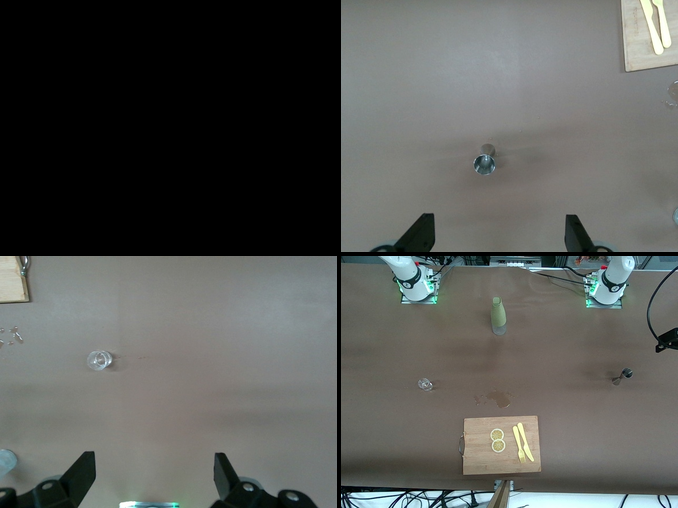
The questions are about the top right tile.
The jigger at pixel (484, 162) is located 358 millimetres from the end effector's fingertips.
